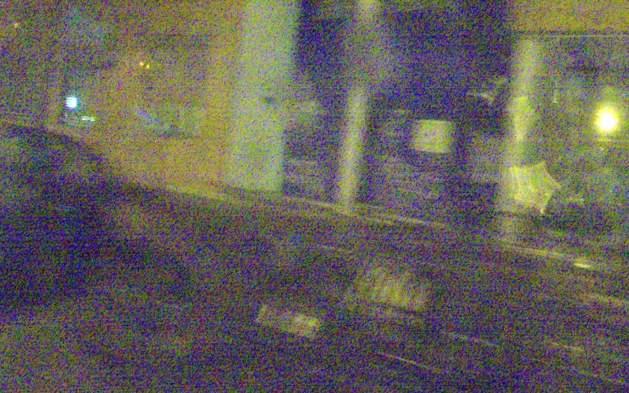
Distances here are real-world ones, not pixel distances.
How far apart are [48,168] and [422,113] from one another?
841cm

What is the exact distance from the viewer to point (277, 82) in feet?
54.6

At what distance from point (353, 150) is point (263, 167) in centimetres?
366

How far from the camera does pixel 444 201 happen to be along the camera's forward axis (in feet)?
40.9

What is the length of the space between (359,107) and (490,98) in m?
2.70

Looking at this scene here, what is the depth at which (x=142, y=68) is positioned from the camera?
57.0ft

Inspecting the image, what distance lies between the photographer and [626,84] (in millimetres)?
14773

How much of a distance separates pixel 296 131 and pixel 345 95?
5.80 feet

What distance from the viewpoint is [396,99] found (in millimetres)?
13484

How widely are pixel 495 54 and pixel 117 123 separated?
408 inches

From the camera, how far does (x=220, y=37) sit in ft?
51.5

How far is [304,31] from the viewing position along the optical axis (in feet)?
51.7

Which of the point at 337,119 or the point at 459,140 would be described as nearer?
the point at 459,140

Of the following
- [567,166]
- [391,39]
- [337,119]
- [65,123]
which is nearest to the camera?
[391,39]

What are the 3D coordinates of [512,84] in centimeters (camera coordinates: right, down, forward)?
(424, -231, 1346)

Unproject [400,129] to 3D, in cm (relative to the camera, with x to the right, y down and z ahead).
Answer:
(181, -134, 1333)

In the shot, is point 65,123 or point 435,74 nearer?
point 435,74

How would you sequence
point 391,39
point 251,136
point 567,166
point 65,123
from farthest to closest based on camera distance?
point 65,123, point 567,166, point 251,136, point 391,39

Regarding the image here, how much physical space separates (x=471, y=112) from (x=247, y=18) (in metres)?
6.05

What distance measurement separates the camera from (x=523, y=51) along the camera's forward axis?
37.2ft

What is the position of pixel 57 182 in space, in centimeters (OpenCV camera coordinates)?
(-233, -13, 615)

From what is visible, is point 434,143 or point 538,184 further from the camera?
point 538,184

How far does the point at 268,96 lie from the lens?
645 inches
